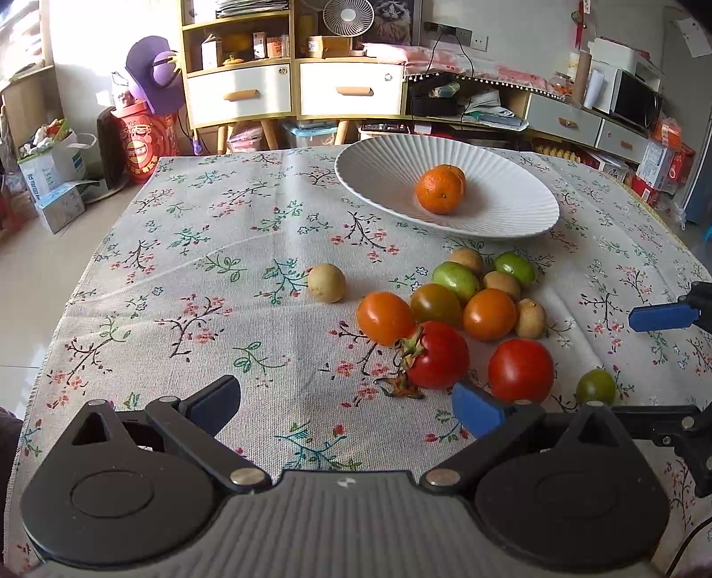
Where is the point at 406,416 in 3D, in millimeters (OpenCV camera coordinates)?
(32, 58, 163)

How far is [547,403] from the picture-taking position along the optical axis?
0.16 m

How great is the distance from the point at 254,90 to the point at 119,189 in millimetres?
676

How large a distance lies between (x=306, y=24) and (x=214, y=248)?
1147mm

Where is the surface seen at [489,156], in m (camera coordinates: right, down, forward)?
(0.163, -0.168, 0.325)

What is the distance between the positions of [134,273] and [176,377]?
0.390ft

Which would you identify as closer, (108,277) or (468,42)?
(108,277)

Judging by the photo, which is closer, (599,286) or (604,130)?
(599,286)

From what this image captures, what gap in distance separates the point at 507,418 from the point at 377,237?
20.3 centimetres

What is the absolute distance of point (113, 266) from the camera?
0.24m

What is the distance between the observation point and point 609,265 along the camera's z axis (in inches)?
10.16

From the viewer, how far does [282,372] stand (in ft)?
0.59

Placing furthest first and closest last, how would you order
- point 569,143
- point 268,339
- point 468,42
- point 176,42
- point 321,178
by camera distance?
point 569,143 → point 468,42 → point 176,42 → point 321,178 → point 268,339

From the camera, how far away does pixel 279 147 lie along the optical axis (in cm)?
115.2

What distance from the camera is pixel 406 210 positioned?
0.27 meters

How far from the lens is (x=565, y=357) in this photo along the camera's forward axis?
0.609 feet

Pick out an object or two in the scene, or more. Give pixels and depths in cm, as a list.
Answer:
- white plate (382, 177): 30.1 cm

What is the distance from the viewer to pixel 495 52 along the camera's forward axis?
1065mm
